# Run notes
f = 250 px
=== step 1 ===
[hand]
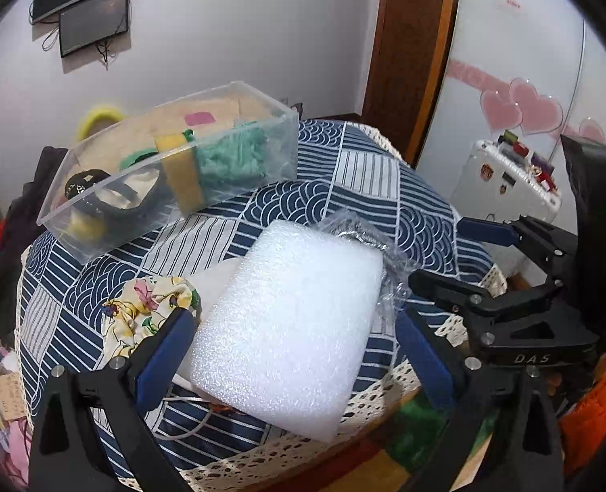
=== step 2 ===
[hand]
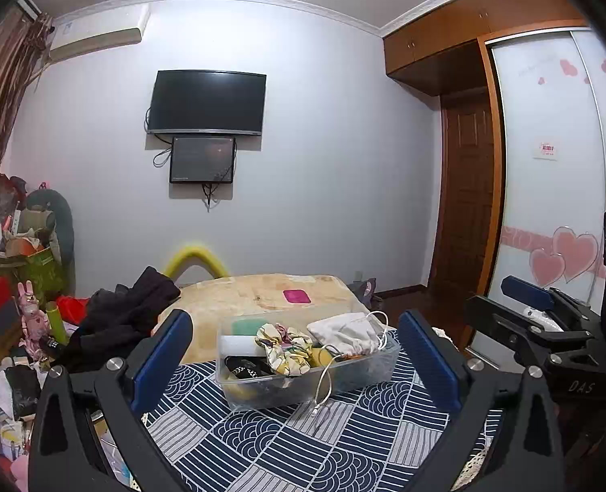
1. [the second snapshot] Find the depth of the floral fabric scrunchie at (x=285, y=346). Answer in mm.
316 millimetres
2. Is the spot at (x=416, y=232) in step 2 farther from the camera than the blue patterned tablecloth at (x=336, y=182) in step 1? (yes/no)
yes
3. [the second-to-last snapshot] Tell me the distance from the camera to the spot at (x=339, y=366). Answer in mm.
103 millimetres
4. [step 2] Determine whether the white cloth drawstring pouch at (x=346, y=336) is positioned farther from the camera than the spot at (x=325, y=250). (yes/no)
no
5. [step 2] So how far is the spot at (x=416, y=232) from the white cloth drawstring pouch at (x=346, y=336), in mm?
2153 millimetres
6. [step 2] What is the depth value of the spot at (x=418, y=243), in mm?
2256 millimetres
